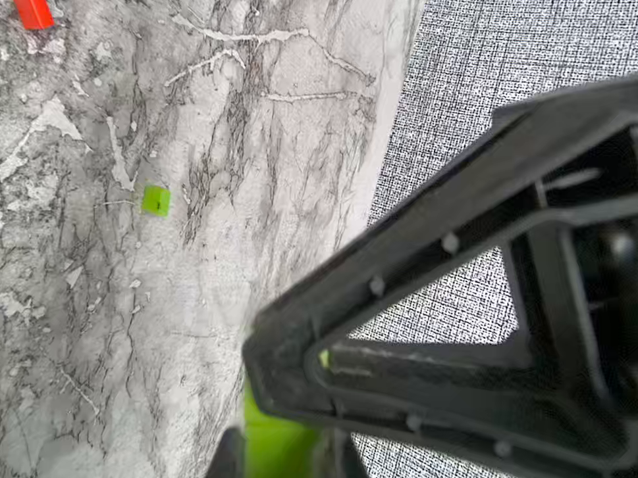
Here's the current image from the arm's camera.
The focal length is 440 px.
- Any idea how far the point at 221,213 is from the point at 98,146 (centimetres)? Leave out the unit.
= 12.6
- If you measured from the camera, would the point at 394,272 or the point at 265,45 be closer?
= point at 394,272
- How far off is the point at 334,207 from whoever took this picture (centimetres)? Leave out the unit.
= 53.9
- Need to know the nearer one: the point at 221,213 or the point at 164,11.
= point at 164,11
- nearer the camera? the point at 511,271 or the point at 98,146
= point at 511,271
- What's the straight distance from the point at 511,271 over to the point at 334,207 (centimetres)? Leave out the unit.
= 45.0
